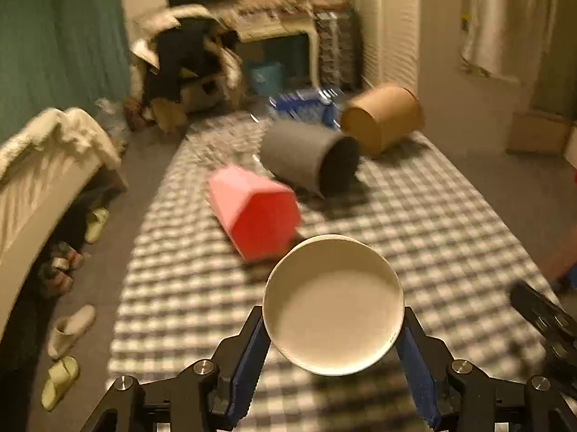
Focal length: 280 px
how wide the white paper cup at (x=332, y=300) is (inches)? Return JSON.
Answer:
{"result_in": 2.1}
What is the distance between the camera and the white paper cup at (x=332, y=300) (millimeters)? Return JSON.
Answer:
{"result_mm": 106}
